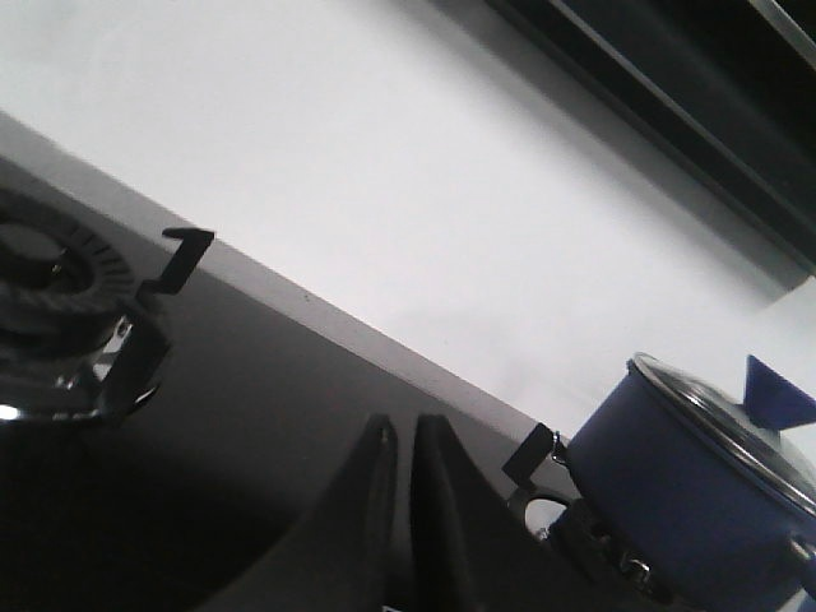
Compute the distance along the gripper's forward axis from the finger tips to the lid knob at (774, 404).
24.1 centimetres along the approach axis.

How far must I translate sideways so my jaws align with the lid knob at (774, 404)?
Looks like 23.0 centimetres to the right.

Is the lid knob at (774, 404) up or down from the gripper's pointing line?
Go down.

